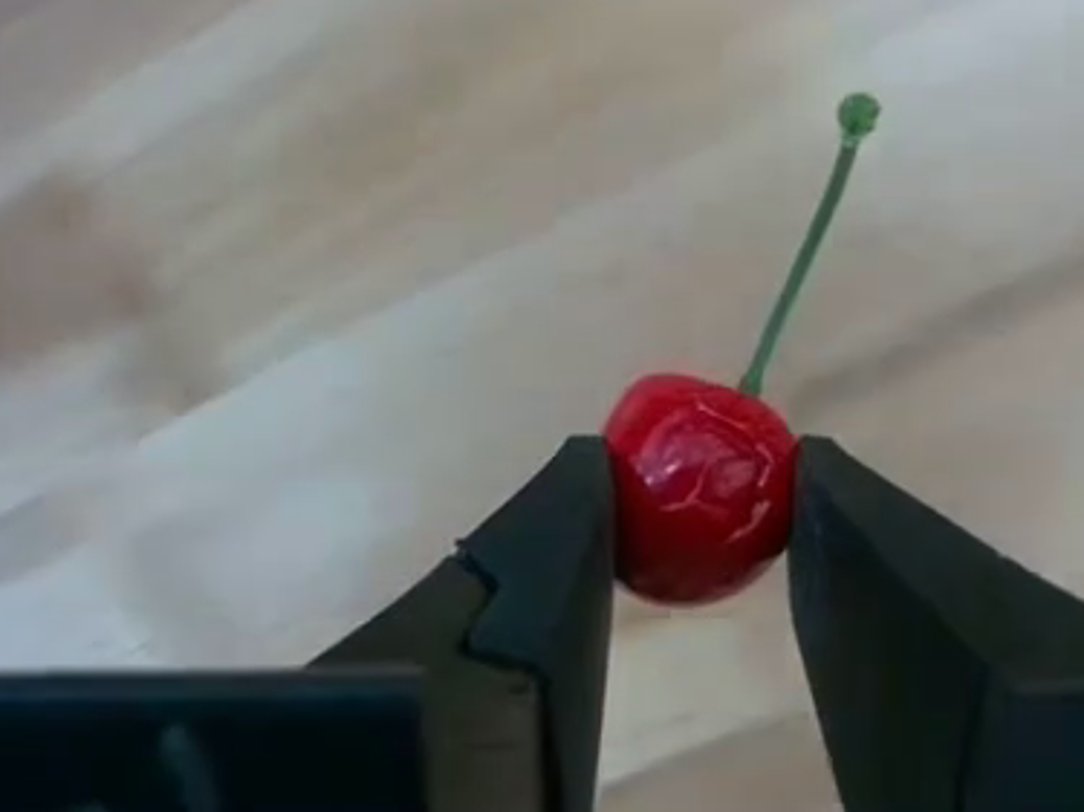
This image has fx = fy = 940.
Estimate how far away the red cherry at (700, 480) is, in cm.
10.5
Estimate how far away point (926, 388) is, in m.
0.13
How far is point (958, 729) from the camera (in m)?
0.06
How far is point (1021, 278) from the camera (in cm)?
12.7
